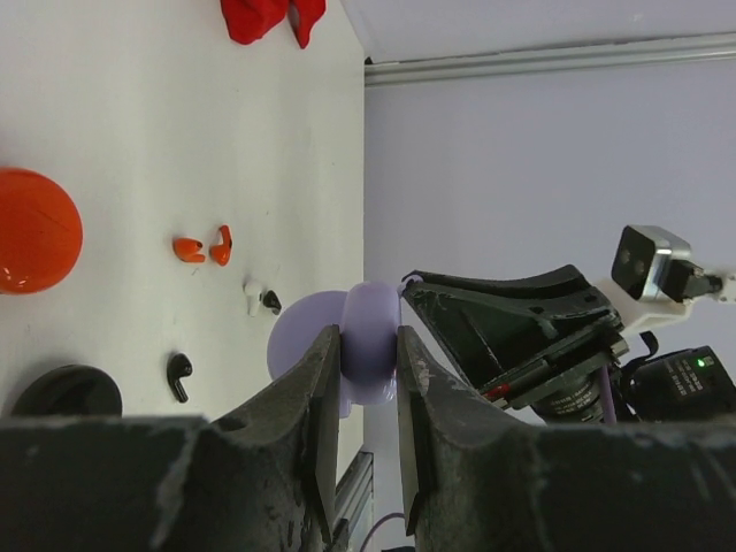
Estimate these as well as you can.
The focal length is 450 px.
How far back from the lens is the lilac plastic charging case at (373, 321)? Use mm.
144 millimetres.
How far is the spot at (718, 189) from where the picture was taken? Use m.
0.742 metres.
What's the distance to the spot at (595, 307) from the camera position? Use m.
0.267 metres.
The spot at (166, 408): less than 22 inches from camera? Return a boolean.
True
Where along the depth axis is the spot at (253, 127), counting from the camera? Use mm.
388 millimetres.
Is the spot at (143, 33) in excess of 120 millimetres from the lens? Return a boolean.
True
